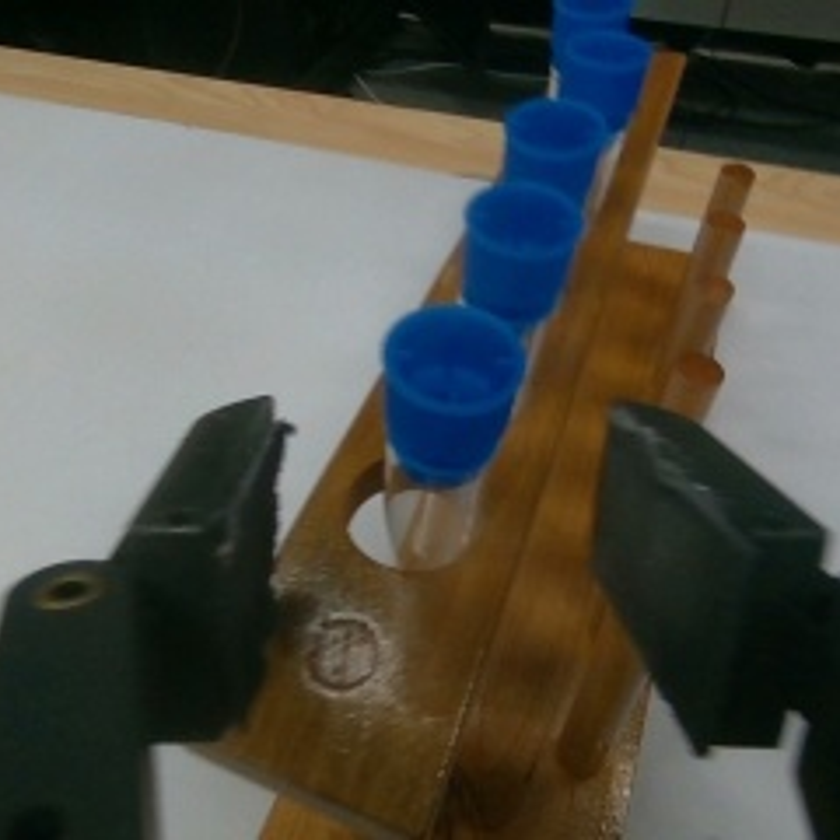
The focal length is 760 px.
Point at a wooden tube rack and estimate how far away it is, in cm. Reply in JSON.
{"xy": [428, 677], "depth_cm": 10.0}
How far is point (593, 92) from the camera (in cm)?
14.3
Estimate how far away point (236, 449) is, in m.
0.086
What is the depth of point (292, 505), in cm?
23.0
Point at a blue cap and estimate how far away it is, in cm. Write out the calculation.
Position in the image: (453, 355)
Edge pixels: (453, 306), (453, 484)
Size in the image = 484 - 306 = 178 px
Physical size ≈ 1.8 cm
Depth = focal length * physical size / size in the image = 760 * 1.8 / 178 = 7.7 cm
